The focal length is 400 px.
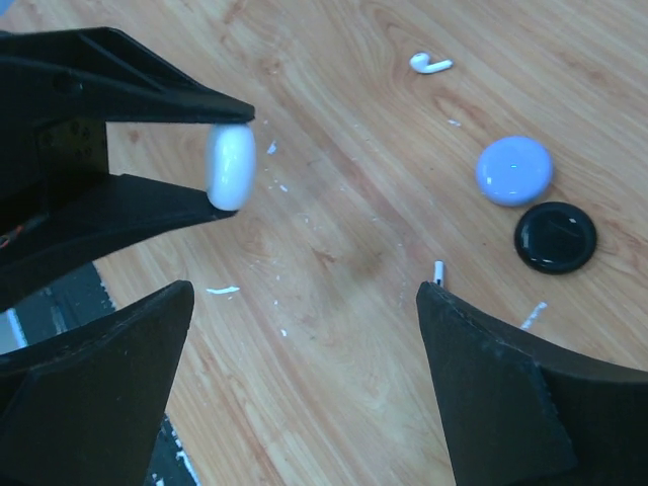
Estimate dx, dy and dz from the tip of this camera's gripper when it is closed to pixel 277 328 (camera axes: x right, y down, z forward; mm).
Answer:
(-30, 54, 182)

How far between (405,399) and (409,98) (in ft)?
0.78

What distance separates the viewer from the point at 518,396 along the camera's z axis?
0.245 ft

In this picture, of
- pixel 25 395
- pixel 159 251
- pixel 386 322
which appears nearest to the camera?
pixel 25 395

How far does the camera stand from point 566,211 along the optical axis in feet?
0.84

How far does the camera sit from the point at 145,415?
11.0cm

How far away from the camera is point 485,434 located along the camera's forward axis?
0.09 meters

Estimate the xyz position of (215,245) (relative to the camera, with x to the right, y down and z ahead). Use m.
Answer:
(-0.098, 0.005, 0.366)

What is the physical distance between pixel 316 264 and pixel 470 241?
0.400ft

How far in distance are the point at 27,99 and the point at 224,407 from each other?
0.28m

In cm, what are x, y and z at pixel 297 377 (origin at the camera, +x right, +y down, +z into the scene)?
(-1.9, 11.0, 31.8)

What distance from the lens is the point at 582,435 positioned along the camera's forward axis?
58mm

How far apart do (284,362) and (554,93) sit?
0.29 meters

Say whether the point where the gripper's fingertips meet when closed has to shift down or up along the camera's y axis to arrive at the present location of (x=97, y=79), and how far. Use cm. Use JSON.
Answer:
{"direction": "up", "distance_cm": 7.9}

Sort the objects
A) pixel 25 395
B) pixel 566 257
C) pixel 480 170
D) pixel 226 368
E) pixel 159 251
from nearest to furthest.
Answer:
1. pixel 25 395
2. pixel 566 257
3. pixel 480 170
4. pixel 226 368
5. pixel 159 251

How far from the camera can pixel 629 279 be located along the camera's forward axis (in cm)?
25.3

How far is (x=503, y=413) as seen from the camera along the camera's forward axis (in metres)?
0.08

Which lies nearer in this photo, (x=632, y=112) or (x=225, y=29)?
(x=632, y=112)

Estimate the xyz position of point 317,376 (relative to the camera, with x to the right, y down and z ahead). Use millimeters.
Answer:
(-3, 108, 312)

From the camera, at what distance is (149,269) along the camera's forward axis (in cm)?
38.8

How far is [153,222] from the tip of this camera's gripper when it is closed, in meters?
0.09

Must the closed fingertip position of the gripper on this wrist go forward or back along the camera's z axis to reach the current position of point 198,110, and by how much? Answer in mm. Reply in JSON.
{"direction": "forward", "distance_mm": 22}

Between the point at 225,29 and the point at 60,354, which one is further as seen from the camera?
the point at 225,29

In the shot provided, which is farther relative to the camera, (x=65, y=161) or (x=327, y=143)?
(x=327, y=143)

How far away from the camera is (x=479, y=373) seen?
0.09 m

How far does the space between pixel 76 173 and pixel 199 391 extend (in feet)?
0.74

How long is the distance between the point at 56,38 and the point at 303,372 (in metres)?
0.26
